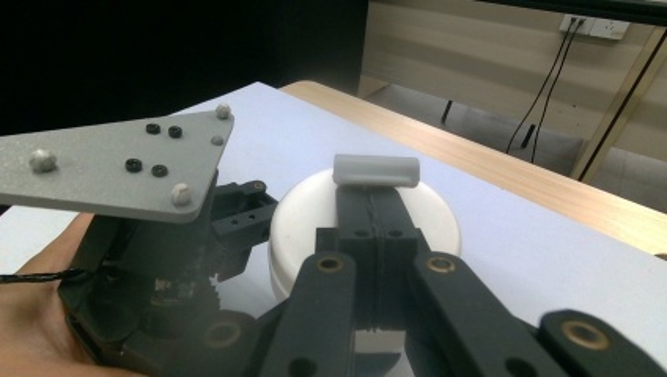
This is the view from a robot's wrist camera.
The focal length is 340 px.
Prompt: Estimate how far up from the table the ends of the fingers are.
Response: Around 5.4 inches.

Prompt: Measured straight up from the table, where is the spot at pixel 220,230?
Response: Around 3.7 inches.

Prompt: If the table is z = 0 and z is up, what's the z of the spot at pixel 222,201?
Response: Around 3.8 inches.

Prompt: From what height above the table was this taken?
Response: Around 8.4 inches.

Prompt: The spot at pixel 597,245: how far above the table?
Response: Around 0.0 inches.

